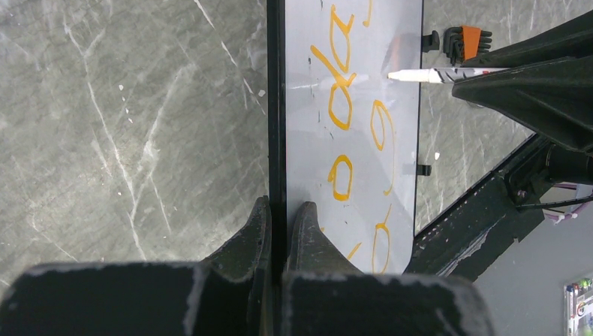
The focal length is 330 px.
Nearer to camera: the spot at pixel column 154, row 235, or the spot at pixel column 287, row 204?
That would be the spot at pixel column 287, row 204.

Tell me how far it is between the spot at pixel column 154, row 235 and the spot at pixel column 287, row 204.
Somewhere around 22.6 cm.

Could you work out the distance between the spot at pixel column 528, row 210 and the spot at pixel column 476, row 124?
It comes to 17.5 cm.

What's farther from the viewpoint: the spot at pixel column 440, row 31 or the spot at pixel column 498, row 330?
That's the spot at pixel column 498, row 330.

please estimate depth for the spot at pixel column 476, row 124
Looks like 43.9 cm.

